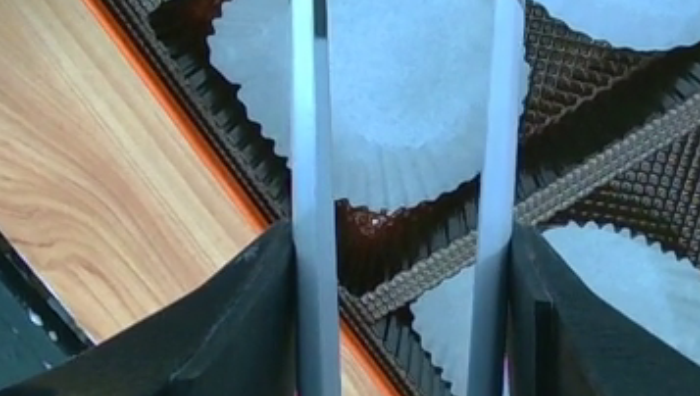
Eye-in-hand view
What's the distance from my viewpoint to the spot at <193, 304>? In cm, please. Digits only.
10.7
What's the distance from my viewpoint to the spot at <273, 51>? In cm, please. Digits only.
24.2
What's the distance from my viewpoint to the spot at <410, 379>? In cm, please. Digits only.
24.8
